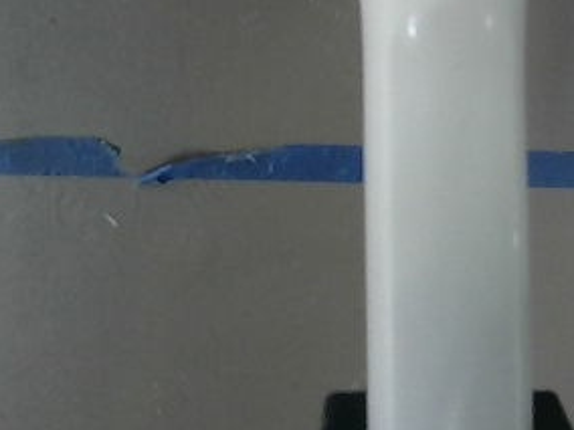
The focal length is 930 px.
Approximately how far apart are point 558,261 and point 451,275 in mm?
117

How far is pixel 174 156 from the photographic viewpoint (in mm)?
226

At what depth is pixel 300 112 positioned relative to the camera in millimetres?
221

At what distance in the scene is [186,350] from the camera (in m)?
0.251

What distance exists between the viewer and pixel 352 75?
0.712 feet

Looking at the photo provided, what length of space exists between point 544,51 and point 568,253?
0.056m

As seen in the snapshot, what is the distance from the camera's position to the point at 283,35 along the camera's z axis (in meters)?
0.213

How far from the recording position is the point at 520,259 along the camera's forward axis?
134 millimetres

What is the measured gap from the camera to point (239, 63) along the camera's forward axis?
0.216 m

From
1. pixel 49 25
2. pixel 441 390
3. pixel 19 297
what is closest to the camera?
pixel 441 390

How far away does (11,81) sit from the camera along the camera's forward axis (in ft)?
0.716

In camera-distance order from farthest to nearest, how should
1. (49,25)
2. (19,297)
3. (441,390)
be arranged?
(19,297) → (49,25) → (441,390)

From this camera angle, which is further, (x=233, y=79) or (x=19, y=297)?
(x=19, y=297)

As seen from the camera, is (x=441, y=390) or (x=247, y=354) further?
(x=247, y=354)

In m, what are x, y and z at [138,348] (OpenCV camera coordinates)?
(-0.038, 0.034, 0.250)

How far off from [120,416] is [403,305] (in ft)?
0.475

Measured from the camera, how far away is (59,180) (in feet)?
0.752

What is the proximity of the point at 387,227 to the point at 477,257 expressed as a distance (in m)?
0.014

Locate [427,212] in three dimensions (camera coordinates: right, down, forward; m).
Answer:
(0.020, 0.000, 0.133)

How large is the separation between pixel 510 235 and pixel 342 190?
10.0 cm

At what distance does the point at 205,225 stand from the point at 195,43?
46 mm

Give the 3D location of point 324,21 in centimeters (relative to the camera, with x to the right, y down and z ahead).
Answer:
(0.8, -4.4, 21.1)

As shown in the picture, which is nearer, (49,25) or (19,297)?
(49,25)
